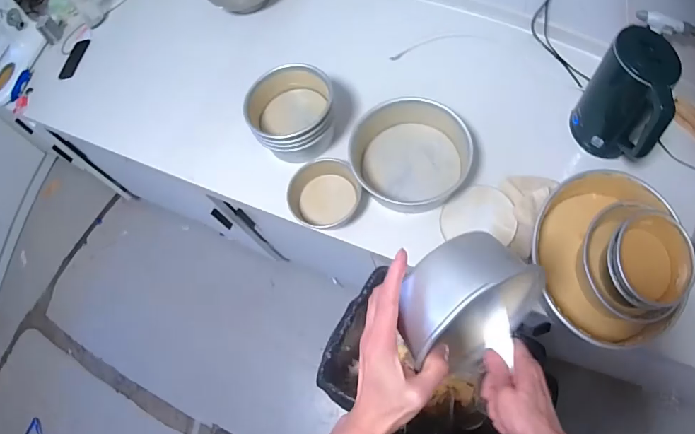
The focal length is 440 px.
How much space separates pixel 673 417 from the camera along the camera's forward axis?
3.892 feet

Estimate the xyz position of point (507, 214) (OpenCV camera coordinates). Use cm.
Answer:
(28.0, -0.7, 72.8)

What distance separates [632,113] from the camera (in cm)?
64.3

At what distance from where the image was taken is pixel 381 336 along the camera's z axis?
0.38 m

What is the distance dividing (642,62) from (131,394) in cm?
196.9

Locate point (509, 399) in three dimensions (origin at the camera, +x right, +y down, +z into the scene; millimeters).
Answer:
(166, 191, 404)

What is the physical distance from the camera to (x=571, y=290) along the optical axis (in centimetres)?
68.6

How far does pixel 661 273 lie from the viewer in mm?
613

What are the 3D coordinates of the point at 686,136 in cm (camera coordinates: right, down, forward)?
(76.6, -20.2, 76.5)

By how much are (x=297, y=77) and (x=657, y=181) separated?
786 mm

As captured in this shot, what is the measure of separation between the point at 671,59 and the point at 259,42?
99.9 cm

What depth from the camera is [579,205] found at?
2.423 ft

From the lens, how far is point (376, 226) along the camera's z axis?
2.612 ft

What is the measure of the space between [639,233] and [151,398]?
1.75 meters

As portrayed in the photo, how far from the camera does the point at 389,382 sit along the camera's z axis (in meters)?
0.36

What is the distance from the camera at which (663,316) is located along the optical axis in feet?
1.91
